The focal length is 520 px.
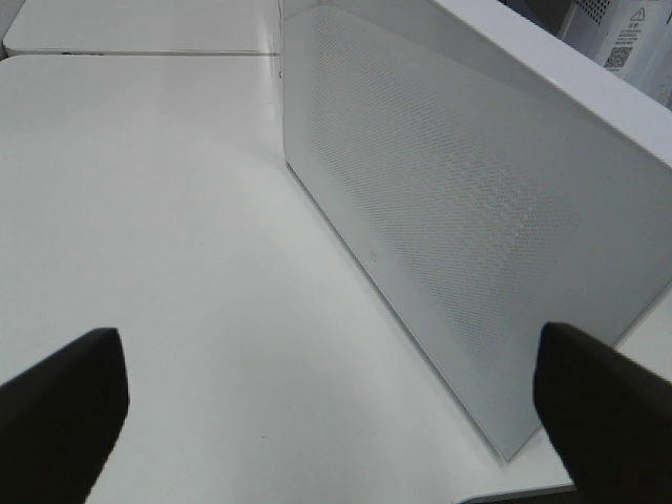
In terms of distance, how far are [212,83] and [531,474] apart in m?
0.534

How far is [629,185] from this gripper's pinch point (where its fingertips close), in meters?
0.151

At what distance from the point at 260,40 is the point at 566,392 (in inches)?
27.33

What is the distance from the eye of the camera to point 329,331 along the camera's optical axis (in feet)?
1.384

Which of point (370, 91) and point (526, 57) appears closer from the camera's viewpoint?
point (526, 57)

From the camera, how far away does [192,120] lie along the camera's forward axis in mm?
595

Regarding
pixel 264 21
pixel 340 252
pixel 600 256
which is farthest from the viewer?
pixel 264 21

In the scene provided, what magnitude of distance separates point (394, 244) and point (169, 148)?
29.6 cm

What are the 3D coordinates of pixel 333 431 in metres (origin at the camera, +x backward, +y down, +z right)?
(-0.369, 0.143, -0.001)

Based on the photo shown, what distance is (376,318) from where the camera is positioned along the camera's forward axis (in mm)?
431

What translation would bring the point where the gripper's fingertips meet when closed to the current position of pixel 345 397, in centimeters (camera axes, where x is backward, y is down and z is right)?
(-26.5, 9.3, 0.9)

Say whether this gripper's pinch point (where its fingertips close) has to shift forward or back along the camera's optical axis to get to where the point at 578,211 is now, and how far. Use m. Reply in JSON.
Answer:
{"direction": "forward", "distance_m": 0.110}

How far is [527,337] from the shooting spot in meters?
0.289

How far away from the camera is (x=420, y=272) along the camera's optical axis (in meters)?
0.372

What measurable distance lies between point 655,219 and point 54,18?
0.790 metres

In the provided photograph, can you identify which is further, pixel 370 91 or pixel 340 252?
pixel 340 252

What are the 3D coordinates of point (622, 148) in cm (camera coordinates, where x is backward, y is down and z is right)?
(-20.3, -3.1, 11.1)

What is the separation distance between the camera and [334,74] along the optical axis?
385mm

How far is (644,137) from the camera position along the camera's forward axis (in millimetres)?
199

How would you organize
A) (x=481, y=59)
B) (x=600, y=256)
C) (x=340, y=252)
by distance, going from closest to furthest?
(x=600, y=256) < (x=481, y=59) < (x=340, y=252)

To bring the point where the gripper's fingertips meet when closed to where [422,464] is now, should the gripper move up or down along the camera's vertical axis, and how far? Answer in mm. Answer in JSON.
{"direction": "down", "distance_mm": 129}

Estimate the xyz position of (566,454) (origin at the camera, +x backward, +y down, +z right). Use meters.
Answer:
(-0.110, 0.047, 0.049)

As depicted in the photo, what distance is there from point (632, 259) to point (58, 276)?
0.425 m

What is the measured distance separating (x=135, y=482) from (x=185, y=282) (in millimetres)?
159

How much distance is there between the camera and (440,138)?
0.979 feet

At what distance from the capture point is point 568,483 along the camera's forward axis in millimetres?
353

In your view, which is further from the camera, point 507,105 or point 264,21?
point 264,21
